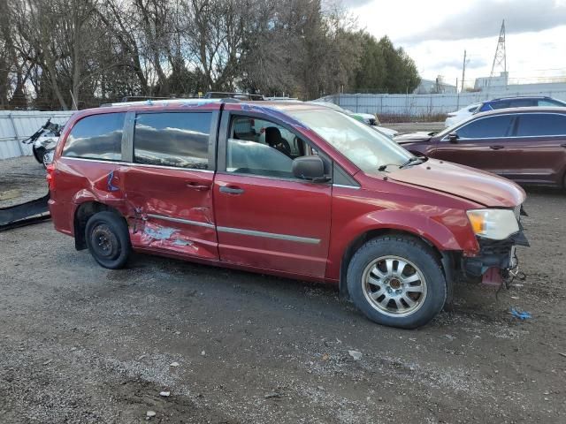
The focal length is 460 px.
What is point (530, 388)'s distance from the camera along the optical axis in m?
2.90

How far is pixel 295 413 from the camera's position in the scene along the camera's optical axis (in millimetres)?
2740

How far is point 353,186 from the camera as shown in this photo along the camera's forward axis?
3.69 metres

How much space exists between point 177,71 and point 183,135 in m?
29.2

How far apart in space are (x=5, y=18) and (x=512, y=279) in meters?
27.0

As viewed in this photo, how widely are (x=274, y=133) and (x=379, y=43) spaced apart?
5723 cm

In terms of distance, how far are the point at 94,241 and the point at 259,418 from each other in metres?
3.30

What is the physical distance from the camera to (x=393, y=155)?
14.7 ft

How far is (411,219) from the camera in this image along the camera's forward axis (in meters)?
3.48

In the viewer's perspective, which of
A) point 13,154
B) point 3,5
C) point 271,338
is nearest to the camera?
point 271,338

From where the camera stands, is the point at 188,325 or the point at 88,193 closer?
the point at 188,325

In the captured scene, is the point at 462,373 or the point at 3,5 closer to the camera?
the point at 462,373

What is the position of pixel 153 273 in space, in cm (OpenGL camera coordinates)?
(-141, -67, -506)

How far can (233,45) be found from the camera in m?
32.5

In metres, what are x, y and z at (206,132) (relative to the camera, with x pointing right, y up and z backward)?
(-0.71, 0.74, -4.31)

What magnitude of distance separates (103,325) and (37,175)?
34.4ft

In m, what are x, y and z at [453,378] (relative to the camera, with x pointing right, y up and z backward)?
(1.11, -1.09, -3.03)

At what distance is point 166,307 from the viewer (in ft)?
13.7

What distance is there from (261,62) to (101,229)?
29100mm

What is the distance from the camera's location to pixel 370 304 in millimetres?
3723

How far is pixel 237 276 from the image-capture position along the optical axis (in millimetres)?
4863

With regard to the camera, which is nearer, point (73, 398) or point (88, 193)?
point (73, 398)

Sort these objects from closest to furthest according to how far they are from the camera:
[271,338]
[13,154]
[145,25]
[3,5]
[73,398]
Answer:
[73,398], [271,338], [13,154], [3,5], [145,25]
